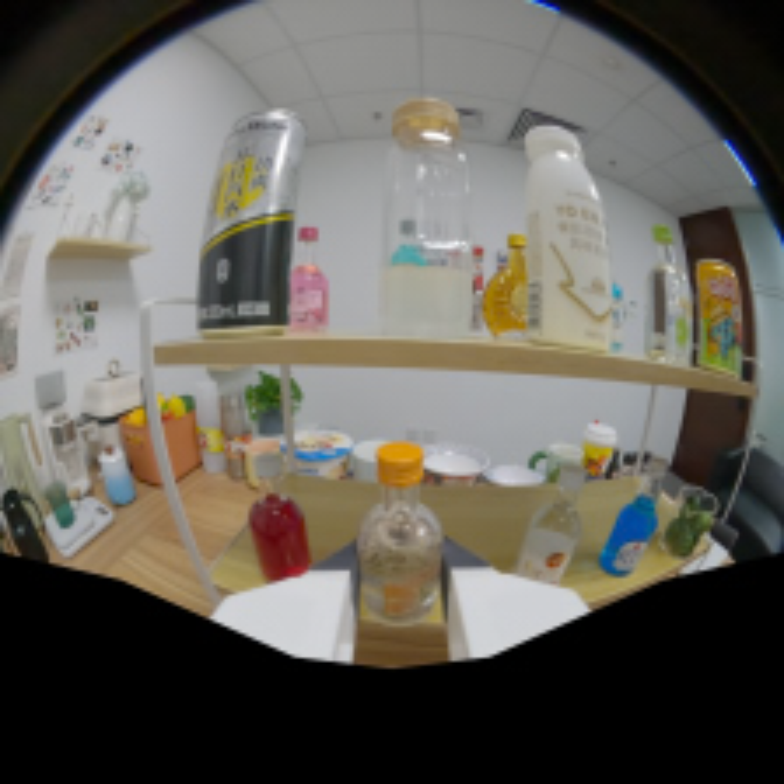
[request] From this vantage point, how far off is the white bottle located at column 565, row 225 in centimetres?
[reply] 12.2
